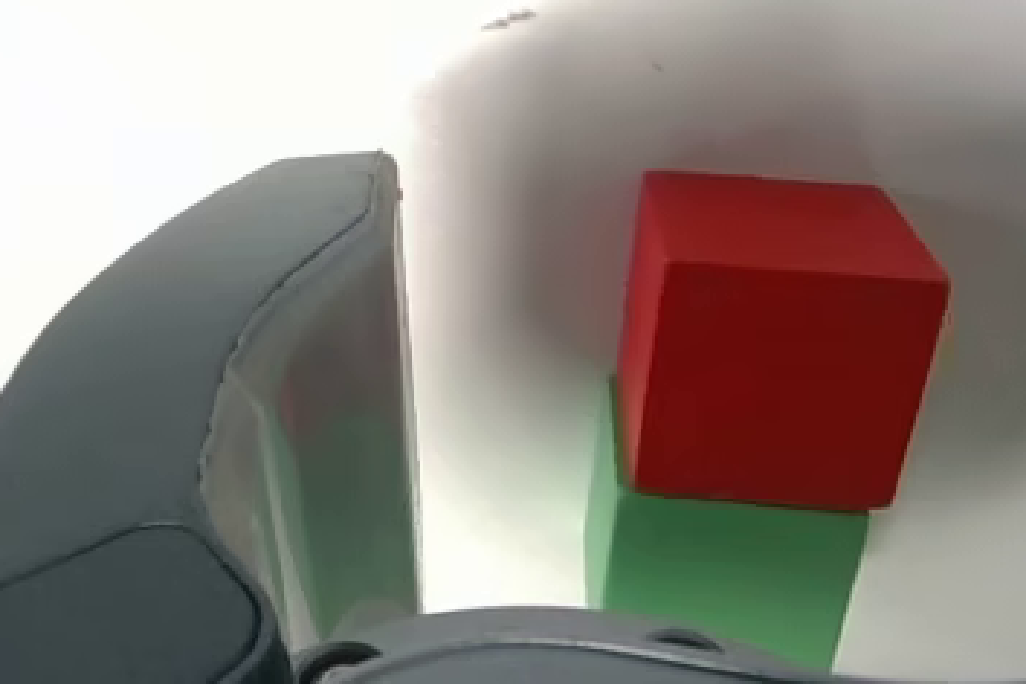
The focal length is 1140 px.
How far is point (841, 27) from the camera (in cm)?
18.2
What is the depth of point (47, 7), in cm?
19.9
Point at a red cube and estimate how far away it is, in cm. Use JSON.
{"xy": [786, 302], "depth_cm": 16.1}
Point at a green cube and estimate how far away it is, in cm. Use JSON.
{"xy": [749, 572], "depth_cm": 18.0}
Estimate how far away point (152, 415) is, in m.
0.084
